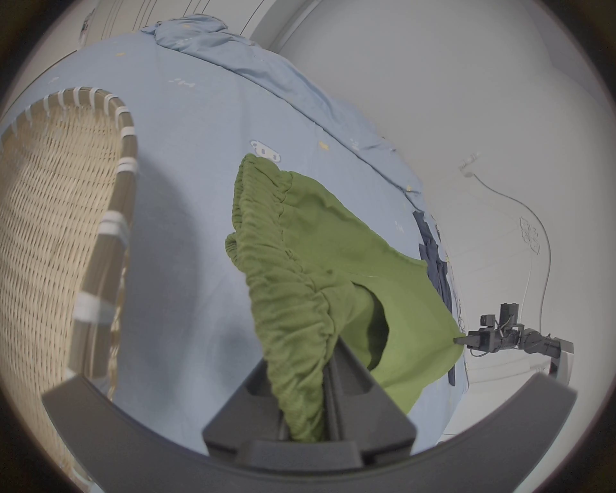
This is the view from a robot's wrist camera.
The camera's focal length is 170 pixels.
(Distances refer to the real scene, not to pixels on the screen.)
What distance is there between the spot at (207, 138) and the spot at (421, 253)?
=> 639 mm
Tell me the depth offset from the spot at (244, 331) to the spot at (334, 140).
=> 298 mm
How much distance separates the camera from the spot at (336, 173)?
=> 330 mm
